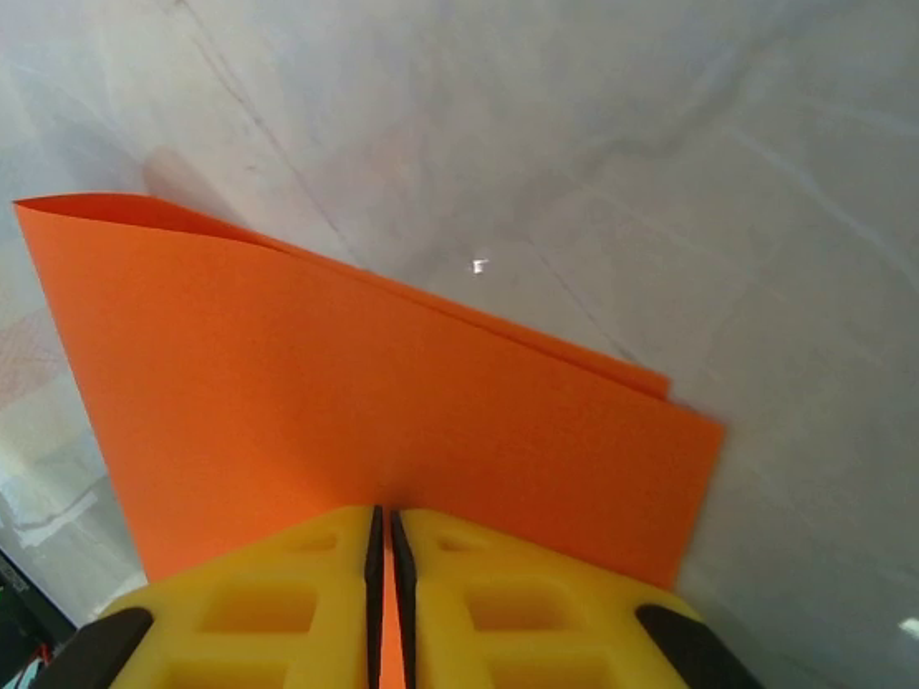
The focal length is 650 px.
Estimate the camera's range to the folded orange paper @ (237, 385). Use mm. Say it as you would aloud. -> ninety-five millimetres
